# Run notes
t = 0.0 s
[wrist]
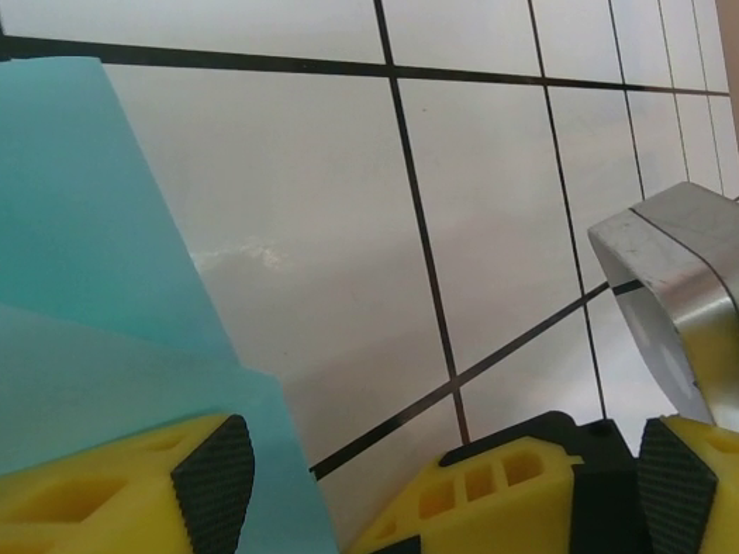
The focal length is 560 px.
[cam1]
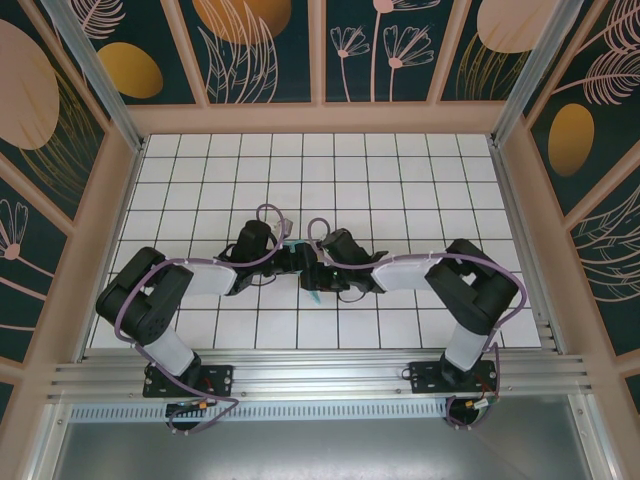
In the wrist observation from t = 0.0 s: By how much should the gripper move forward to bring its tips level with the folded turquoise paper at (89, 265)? roughly 0.7 inches
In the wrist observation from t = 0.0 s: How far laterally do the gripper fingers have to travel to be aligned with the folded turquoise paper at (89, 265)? 2.5 inches to the left
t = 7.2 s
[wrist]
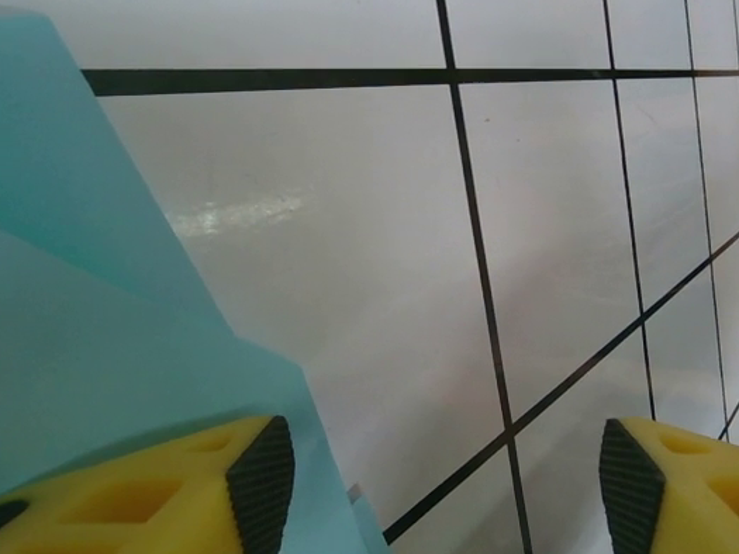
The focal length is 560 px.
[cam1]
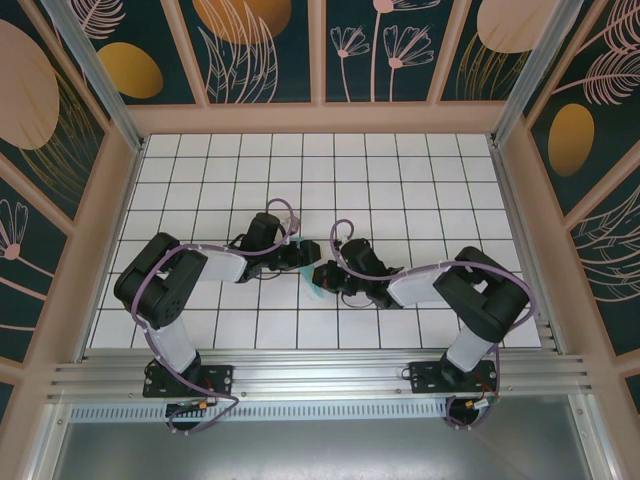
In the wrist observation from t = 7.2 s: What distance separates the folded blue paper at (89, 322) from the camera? roughly 3.2 inches
